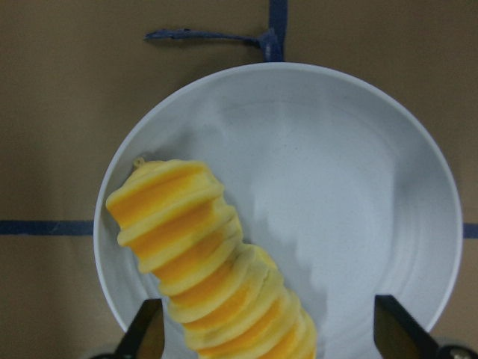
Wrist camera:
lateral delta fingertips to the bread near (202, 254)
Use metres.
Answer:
Roughly 0.030 m left.
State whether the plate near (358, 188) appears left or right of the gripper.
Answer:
Right!
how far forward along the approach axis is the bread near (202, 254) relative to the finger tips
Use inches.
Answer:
0.5 in from the fingertips.
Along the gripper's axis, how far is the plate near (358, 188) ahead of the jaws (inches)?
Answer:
That'd be 1.9 in.
